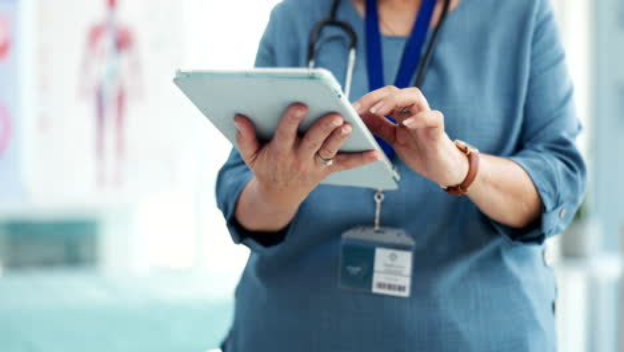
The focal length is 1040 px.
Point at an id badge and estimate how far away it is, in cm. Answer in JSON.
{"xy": [376, 262], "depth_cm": 134.3}
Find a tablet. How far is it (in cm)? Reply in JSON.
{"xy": [275, 100], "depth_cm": 112.7}
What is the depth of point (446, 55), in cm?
137.6
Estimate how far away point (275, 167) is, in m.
1.216
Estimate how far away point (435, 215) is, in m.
1.343
